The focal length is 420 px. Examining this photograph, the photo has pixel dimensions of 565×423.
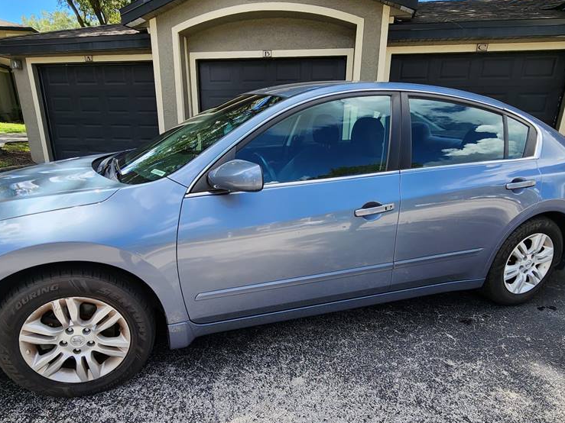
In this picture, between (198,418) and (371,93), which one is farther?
(371,93)

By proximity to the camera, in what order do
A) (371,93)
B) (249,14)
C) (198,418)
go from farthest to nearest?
(249,14), (371,93), (198,418)

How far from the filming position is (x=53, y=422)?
1.96 metres

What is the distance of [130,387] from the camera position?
7.37 ft

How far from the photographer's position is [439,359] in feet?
8.36

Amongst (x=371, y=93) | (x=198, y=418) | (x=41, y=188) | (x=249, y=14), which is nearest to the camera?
(x=198, y=418)

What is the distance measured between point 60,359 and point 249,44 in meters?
7.19

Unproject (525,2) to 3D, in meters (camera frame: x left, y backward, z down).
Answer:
(-4.96, -9.23, -4.21)

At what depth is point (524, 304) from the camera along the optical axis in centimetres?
329

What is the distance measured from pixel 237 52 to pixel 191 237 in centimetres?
676

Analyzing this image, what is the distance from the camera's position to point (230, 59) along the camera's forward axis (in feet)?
27.1

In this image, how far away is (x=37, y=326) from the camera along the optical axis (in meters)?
2.02

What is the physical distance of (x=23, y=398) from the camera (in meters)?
2.13

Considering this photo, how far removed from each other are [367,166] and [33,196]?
6.22 ft

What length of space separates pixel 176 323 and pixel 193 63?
7.04m

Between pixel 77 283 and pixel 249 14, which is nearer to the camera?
pixel 77 283

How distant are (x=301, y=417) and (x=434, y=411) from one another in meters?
0.69

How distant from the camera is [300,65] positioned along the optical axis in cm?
815

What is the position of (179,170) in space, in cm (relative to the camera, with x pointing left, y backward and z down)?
(56, -231, -21)

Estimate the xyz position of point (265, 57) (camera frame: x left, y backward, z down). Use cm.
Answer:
(32, -816, -281)

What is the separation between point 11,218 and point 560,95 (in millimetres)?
8827

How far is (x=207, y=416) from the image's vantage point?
6.68 ft

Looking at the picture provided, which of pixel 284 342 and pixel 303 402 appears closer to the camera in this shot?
pixel 303 402
